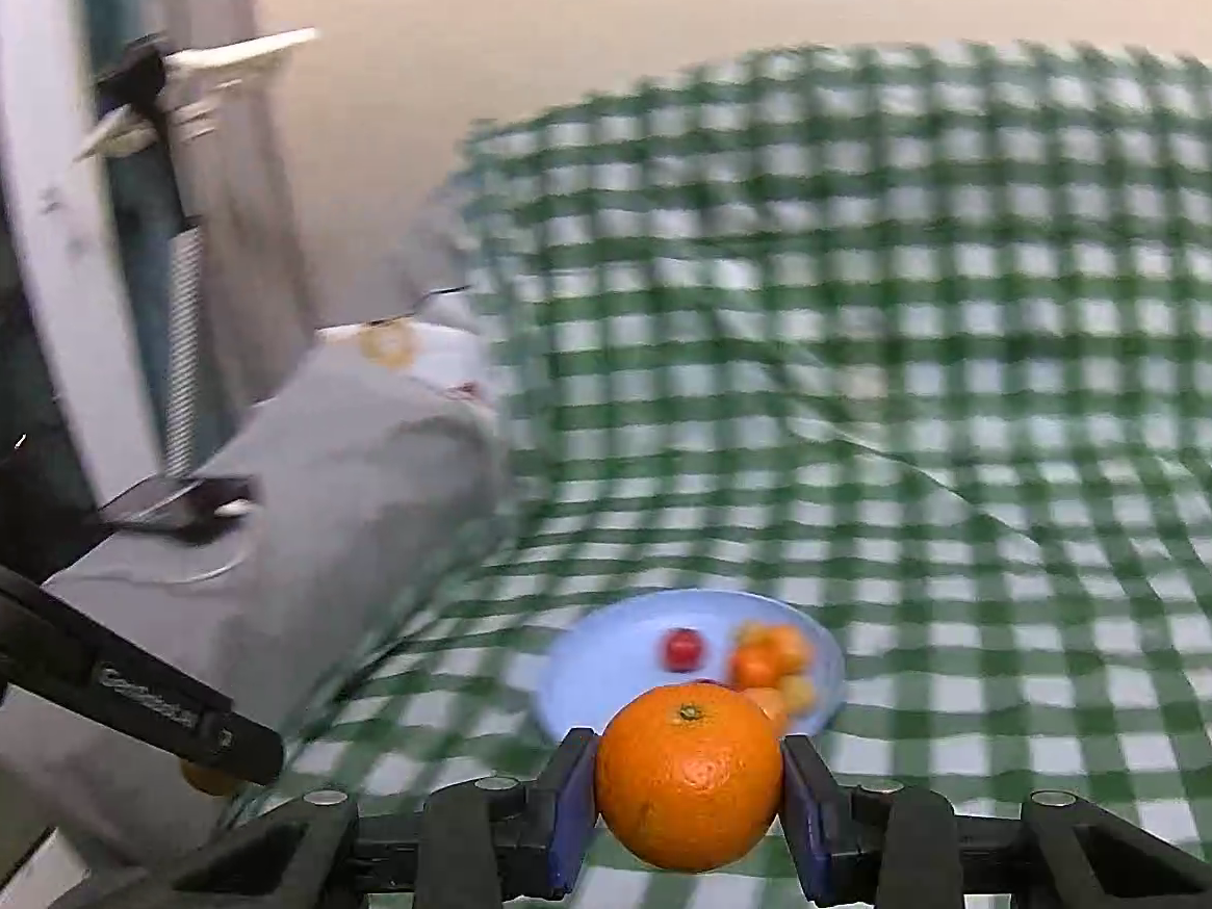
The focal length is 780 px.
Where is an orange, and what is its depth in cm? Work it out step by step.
Location: (688, 774)
Opposite edges: (688, 684), (688, 872)
Apparent span = 872 - 684 = 188 px
Real span ≈ 3.1 cm
Distance from the camera = focal length * real span / apparent span = 780 * 3.1 / 188 = 12.9 cm
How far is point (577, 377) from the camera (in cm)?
80.1
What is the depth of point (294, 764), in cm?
46.5
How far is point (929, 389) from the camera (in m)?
0.734
